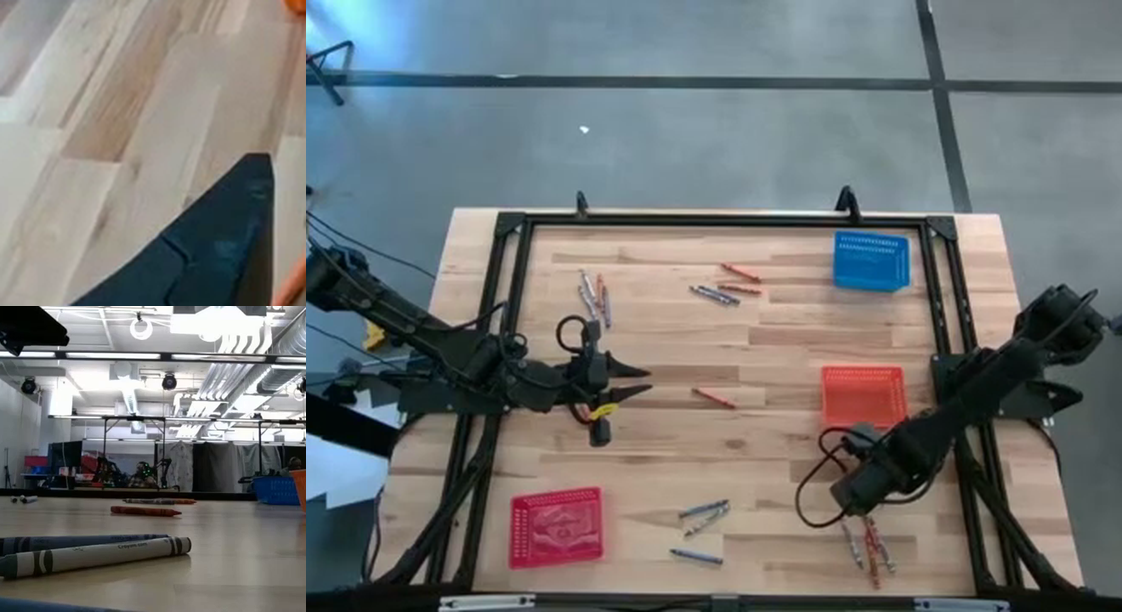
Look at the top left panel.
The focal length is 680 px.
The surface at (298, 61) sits 0.43 metres from the camera.
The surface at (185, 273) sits 0.07 metres from the camera.
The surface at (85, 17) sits 0.50 metres from the camera.
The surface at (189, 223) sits 0.08 metres from the camera.
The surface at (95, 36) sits 0.48 metres from the camera.
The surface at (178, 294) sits 0.06 metres from the camera.
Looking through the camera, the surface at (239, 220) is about 0.08 metres away.
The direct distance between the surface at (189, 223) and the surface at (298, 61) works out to 0.37 metres.
